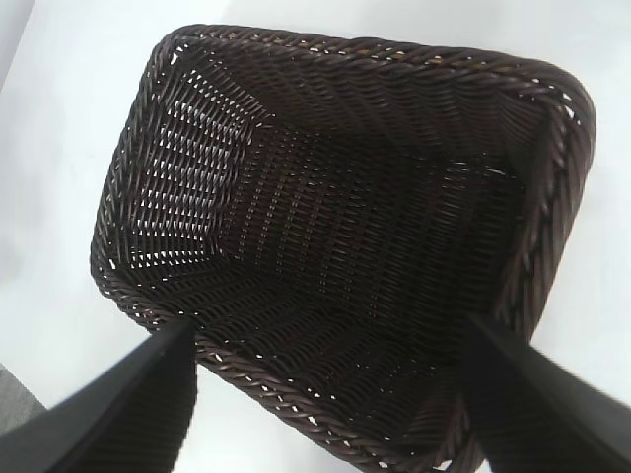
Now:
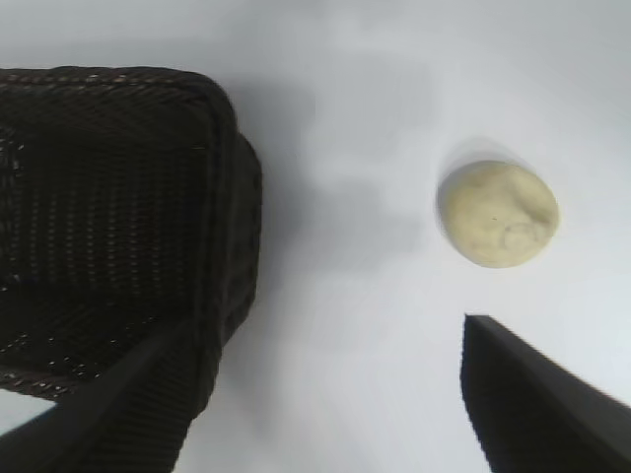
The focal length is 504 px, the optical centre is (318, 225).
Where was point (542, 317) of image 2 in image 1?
out of view
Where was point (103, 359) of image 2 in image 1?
[312, 370]
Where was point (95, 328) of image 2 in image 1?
[299, 331]
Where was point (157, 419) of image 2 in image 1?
on the gripper
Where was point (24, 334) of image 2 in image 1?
[228, 314]
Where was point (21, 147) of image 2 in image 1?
[259, 125]
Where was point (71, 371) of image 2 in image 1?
[280, 373]
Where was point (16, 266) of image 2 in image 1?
[223, 240]
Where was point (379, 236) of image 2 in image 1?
out of view
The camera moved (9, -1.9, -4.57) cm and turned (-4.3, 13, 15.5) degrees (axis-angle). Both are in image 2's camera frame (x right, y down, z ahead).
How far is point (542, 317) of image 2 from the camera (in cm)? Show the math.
Match in image 1: out of view, so can't triangulate
Depth ≈ 30.7 cm
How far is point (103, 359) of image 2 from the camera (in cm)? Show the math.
Match in image 1: (312, 370)
Lens distortion: small
With the camera's turn undone = (312, 370) rotated by (4.3, -13, -15.5) degrees = (233, 344)
Shift in x = 233 - 103 = 130 px
Pixels from centre = 233 - 318 = -85 px
Depth = (focal length × move right - pixels from centre × move ahead) / shift = (504 × 9 - (-85) × (-4.57)) / 130 = (4536 - 388.45) / 130 = 4147.55 / 130 = 31.9 cm
